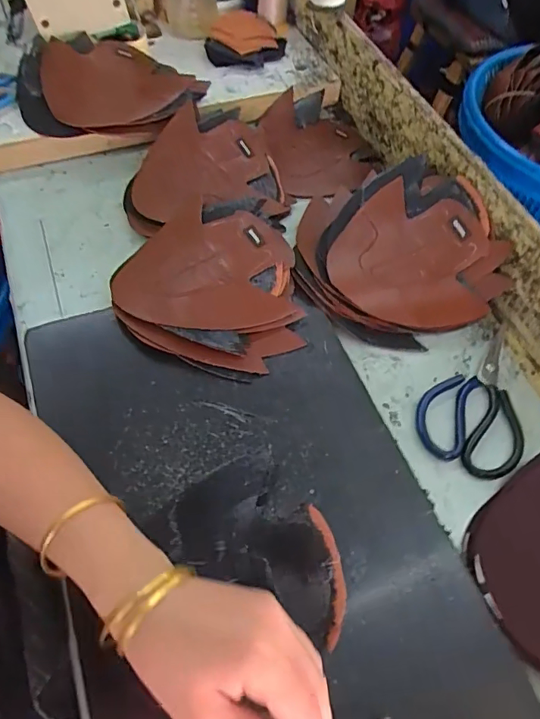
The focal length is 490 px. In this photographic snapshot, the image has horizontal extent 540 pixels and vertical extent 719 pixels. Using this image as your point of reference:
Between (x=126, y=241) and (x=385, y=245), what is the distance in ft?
1.00

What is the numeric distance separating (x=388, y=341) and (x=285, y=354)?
4.97 inches

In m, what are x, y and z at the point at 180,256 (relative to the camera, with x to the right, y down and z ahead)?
(-0.096, -0.111, 0.525)

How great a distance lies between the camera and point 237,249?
20.79 inches

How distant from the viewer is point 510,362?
0.54 m

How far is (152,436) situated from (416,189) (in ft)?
1.36

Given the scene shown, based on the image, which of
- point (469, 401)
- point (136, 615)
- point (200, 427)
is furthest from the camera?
point (469, 401)

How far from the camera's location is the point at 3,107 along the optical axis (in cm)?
63.8

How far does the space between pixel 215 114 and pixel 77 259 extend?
0.901 ft

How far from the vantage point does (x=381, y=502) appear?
42.2 centimetres

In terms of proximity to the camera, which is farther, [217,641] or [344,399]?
[344,399]

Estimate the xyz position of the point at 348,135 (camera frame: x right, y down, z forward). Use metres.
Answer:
(0.117, -0.336, 0.737)

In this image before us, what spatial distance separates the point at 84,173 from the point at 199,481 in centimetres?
46.6

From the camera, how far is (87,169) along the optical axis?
0.66 meters

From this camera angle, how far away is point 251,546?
0.38m

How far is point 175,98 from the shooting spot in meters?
0.69

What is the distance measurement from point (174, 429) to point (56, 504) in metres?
0.14

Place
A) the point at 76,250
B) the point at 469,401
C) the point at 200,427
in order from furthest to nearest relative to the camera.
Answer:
1. the point at 76,250
2. the point at 469,401
3. the point at 200,427

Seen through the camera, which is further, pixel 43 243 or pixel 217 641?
pixel 43 243

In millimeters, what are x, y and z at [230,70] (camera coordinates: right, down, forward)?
(-58, -424, 720)

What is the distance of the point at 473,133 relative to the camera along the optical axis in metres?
1.01

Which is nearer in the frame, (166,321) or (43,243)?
(166,321)

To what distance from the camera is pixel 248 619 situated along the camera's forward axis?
23.9 centimetres
